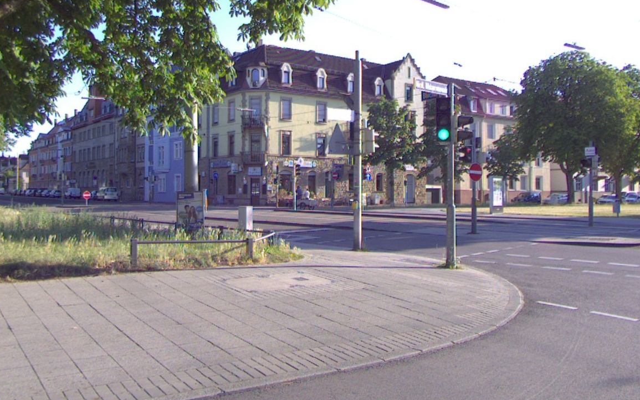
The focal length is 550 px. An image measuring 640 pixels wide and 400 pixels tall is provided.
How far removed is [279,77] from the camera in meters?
55.5

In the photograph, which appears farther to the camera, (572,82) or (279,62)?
(572,82)

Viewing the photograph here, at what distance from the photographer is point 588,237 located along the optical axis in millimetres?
15566

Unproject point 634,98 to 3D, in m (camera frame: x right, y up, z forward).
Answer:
(31.54, 9.94, 59.05)

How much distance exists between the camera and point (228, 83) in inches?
2228

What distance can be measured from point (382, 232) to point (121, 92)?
937cm

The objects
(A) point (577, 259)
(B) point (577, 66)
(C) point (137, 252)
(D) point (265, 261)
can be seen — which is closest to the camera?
(C) point (137, 252)

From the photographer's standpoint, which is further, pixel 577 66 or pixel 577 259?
pixel 577 66

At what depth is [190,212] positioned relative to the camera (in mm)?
13025

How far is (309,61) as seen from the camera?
59.9m

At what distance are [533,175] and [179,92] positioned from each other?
8078cm

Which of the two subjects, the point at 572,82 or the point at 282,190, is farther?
the point at 572,82

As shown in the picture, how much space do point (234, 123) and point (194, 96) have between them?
46.9m

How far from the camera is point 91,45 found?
1012cm

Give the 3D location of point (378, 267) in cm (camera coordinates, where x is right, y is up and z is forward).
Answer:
(93, -107, 927)

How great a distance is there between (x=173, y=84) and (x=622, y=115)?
192ft

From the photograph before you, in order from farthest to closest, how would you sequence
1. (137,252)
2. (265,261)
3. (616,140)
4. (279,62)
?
(616,140)
(279,62)
(265,261)
(137,252)

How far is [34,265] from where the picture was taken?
718 cm

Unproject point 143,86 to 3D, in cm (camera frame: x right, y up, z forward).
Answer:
(-368, 227, 1094)

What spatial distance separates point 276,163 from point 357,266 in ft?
154

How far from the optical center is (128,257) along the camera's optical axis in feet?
26.8

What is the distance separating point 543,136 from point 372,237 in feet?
160

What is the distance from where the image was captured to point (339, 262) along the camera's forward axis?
9.54 m
